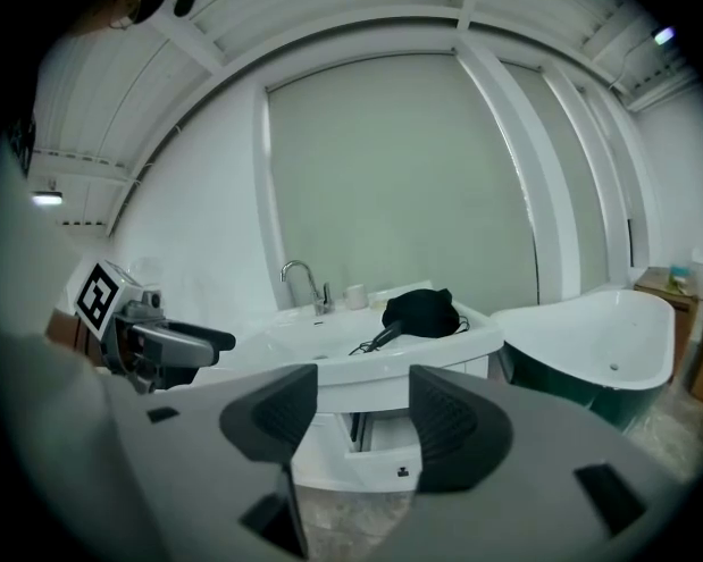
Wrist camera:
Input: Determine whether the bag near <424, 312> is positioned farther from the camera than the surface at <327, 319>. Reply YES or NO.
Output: NO
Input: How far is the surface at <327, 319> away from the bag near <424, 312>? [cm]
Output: approximately 44.1 centimetres
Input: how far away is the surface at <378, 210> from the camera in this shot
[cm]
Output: approximately 86.2 centimetres
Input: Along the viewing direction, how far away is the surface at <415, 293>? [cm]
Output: approximately 46.0 centimetres
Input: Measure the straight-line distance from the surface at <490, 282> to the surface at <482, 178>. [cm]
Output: approximately 59.2 centimetres
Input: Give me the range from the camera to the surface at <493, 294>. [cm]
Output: approximately 78.8 centimetres
